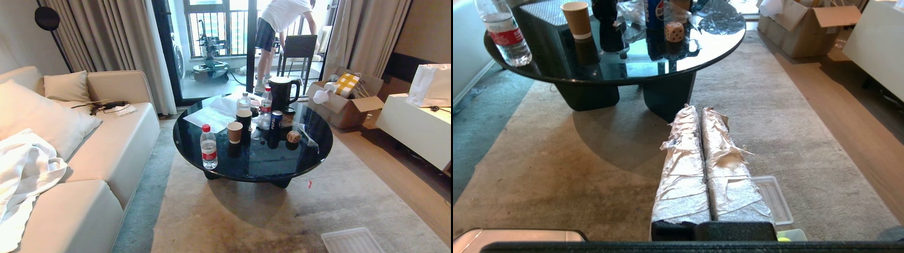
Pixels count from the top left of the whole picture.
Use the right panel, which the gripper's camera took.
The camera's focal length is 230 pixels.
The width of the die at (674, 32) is 2.5 in.
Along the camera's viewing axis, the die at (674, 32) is 27.9 in out.
